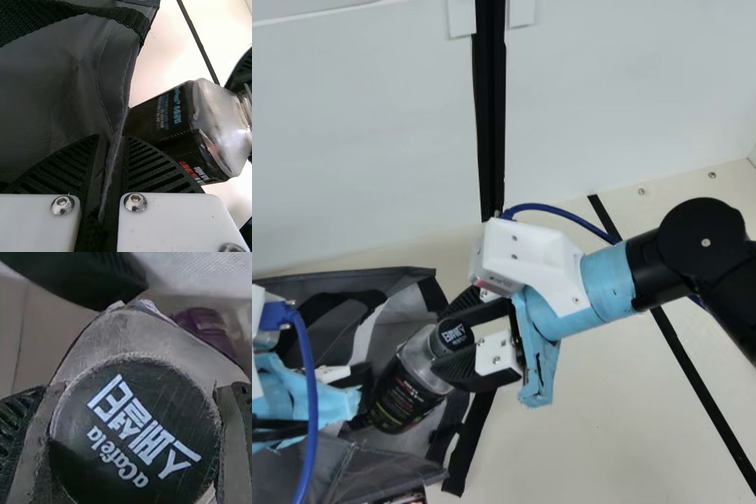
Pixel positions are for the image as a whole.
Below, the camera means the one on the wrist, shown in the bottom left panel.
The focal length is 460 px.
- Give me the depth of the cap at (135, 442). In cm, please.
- 9.7 cm
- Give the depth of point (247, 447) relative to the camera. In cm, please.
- 8.9 cm
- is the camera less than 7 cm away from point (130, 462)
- no
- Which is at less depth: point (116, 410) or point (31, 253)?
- point (116, 410)
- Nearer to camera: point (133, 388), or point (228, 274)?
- point (133, 388)
